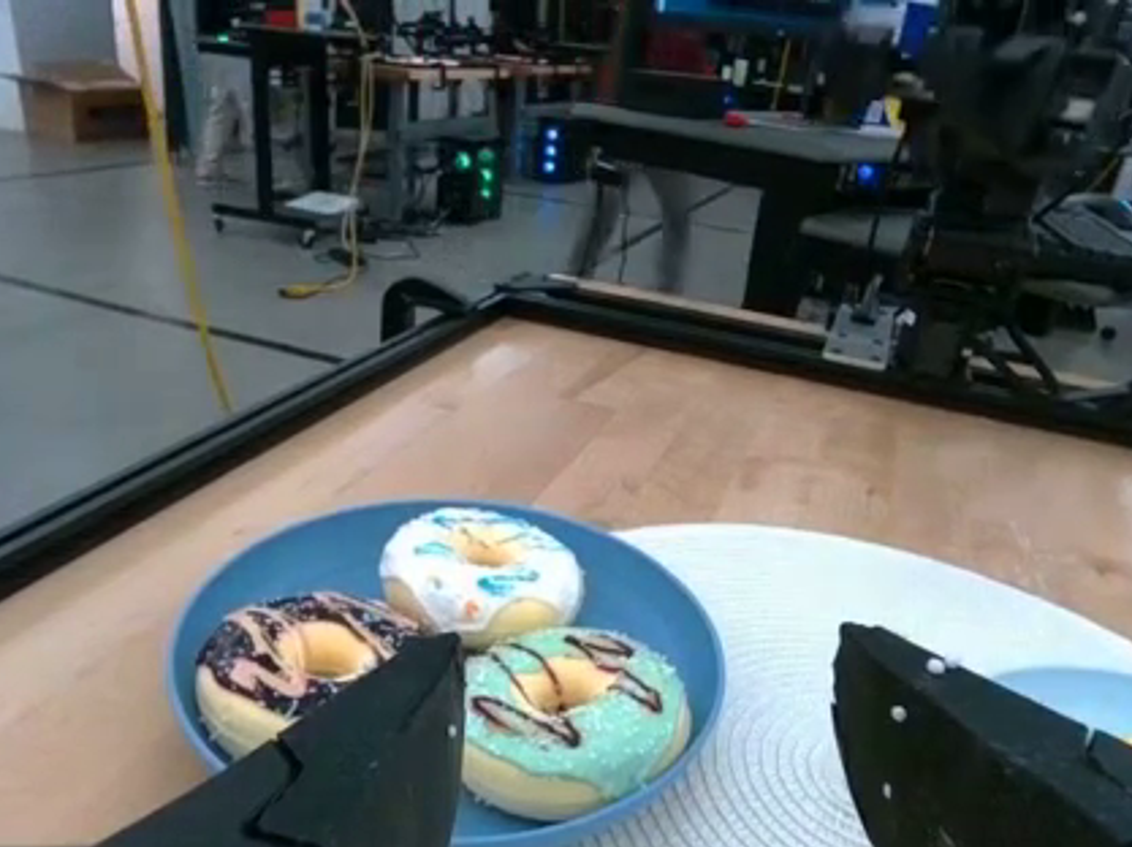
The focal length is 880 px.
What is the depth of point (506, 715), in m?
0.290
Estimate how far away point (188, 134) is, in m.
5.445
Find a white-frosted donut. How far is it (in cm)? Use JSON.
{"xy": [479, 574], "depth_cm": 34.7}
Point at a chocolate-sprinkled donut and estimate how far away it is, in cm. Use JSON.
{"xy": [305, 661], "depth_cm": 30.4}
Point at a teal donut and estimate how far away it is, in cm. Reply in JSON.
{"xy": [568, 709], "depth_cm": 29.0}
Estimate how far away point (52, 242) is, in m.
4.474
